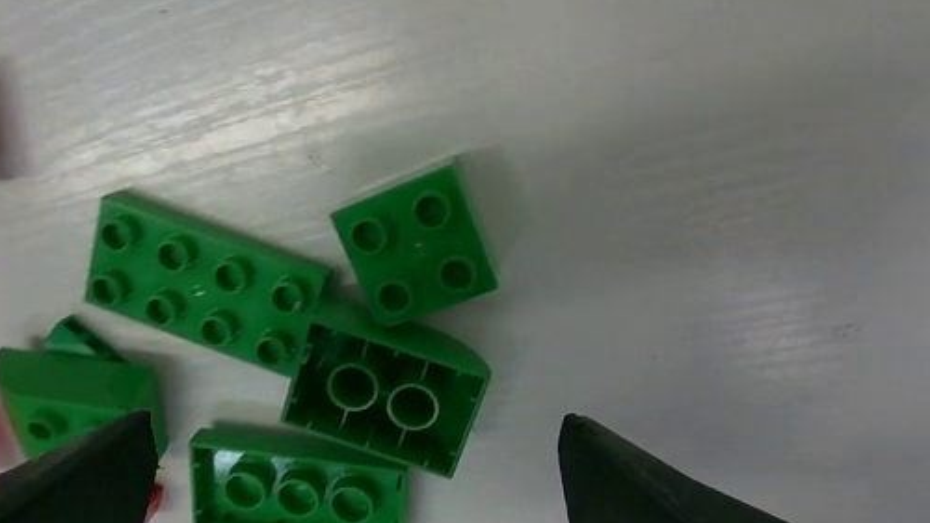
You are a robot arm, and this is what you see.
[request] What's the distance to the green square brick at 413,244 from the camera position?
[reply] 172 millimetres from the camera.
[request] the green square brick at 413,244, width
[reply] Close to 31 millimetres.
